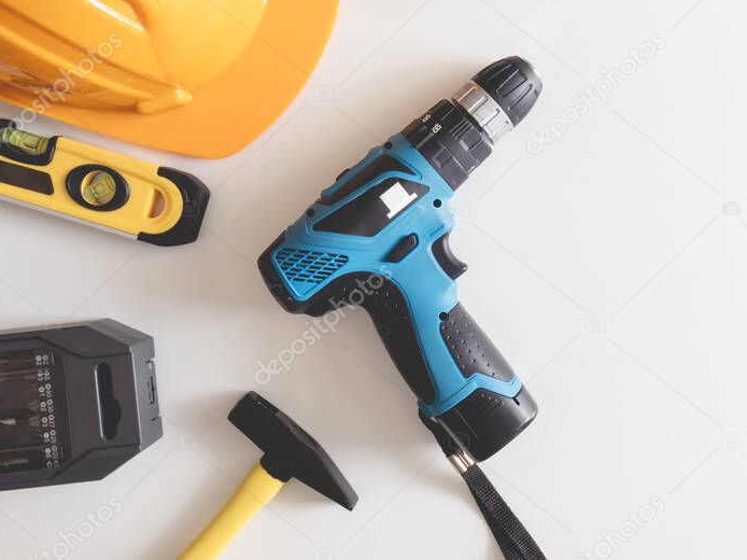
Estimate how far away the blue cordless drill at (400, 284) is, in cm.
65.6
